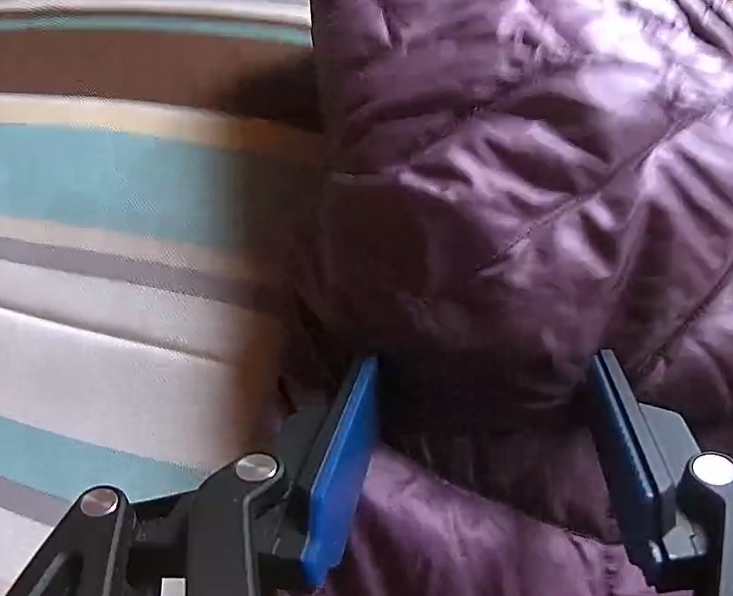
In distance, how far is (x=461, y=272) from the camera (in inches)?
4.48

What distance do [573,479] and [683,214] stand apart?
0.236ft

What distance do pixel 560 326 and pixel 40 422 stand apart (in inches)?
5.54

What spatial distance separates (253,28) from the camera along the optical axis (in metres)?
0.22

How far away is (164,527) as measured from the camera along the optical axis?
0.259 feet

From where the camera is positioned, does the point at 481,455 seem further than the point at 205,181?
No

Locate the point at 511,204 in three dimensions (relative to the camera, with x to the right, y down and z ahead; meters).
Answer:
(0.032, -0.021, 0.118)

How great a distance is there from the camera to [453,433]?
0.12 m

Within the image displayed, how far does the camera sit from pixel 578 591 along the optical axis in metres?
0.10

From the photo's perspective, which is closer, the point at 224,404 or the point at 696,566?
the point at 696,566

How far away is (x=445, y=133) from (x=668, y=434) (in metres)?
0.09

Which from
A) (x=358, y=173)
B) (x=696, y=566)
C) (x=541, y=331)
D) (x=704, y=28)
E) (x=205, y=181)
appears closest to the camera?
(x=696, y=566)

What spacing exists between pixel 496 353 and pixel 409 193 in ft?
0.13

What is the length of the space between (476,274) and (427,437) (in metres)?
0.04

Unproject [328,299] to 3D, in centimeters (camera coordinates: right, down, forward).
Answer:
(-0.9, 0.0, 13.2)

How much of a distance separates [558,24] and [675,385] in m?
0.12

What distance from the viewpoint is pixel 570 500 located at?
11.6 cm

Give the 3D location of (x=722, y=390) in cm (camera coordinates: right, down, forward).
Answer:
(8.8, 2.6, 11.6)

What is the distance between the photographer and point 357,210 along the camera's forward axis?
12.7cm

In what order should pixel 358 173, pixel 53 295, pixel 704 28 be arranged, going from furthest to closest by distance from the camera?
1. pixel 704 28
2. pixel 53 295
3. pixel 358 173

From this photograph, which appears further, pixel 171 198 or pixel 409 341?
pixel 171 198

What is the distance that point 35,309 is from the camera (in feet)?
0.49

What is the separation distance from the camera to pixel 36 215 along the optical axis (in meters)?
0.17
